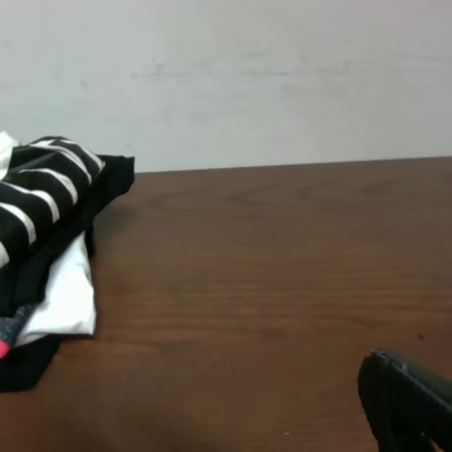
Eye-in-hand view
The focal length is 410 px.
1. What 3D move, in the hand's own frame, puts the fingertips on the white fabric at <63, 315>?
8.0 cm left, 11.9 cm down, 17.1 cm forward
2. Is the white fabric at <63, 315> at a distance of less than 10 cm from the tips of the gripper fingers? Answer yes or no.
no
